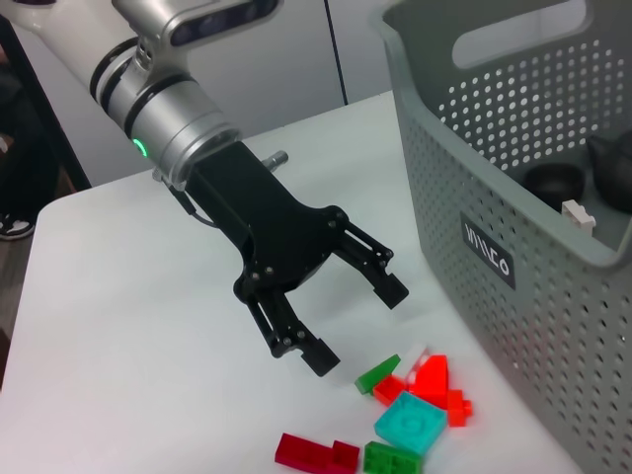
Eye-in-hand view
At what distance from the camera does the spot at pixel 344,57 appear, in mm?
Relative to the camera, the spot at pixel 344,57 sits at a depth of 856 millimetres.
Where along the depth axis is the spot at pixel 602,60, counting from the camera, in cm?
The depth of the spot at pixel 602,60 is 47.1 centimetres.
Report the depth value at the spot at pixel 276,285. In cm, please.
In camera coordinates, the spot at pixel 276,285 has a depth of 35.9 centimetres.
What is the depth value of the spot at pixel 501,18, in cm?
The spot at pixel 501,18 has a depth from the camera of 43.6 centimetres.
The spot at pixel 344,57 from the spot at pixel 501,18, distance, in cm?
As the crow flies, the spot at pixel 344,57 to the spot at pixel 501,18 is 44.3 centimetres.
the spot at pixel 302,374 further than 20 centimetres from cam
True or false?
True.
